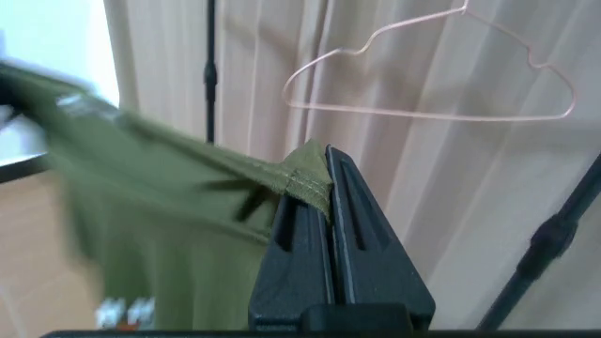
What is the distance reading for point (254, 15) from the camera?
2.601 ft

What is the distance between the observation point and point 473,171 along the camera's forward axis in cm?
67.8

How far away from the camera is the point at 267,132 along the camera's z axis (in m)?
0.962

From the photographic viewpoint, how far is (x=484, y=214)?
71.0 centimetres

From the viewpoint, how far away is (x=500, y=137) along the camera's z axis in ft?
2.051

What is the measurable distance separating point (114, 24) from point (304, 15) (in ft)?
2.881

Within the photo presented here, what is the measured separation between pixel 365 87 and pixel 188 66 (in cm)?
63.8

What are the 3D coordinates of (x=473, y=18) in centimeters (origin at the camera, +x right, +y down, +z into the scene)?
(33.3, -28.9, 57.5)

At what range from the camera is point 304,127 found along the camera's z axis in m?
0.872

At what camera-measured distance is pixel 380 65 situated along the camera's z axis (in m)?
0.690

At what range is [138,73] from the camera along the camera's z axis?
4.018 ft

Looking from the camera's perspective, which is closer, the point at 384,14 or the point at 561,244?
the point at 561,244

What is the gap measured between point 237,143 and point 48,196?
1.025 metres

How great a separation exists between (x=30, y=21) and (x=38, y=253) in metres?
1.048

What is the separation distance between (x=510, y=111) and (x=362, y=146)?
0.325m

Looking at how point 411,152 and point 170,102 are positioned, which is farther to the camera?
point 170,102

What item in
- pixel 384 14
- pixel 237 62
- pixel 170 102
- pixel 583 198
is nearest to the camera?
pixel 583 198

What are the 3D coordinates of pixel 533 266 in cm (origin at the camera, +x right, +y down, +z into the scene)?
(28.7, 11.9, 36.8)

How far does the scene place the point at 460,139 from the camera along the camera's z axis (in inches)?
26.37

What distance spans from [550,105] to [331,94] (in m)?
0.457

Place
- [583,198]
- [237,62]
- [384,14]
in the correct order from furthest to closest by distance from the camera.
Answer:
[237,62] → [384,14] → [583,198]

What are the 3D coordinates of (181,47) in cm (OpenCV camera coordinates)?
(-39.3, -40.9, 101.3)

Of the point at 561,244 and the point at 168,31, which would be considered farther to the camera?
the point at 168,31
